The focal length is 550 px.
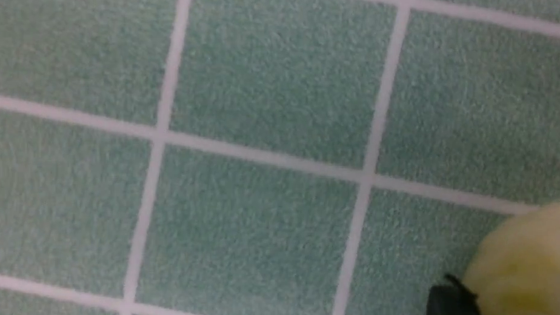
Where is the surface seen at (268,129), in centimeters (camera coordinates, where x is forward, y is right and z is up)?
(12.1, -0.2, 0.6)

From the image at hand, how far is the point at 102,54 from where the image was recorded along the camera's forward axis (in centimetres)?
12.5

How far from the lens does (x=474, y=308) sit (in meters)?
0.097

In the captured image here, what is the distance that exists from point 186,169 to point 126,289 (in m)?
0.030

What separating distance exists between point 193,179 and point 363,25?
50 millimetres

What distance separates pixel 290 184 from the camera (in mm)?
120

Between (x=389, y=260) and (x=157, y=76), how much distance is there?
65 mm

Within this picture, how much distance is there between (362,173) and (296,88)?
23 millimetres

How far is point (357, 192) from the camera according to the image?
0.118 m

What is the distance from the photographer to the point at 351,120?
11.9 cm

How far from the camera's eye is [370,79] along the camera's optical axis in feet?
0.390

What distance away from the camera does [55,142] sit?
12.6 centimetres

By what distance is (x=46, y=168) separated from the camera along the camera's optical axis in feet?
0.412

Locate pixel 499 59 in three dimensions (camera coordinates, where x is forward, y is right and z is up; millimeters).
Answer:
(116, 47, 21)

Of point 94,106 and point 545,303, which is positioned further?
point 94,106

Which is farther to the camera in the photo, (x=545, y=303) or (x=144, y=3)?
(x=144, y=3)
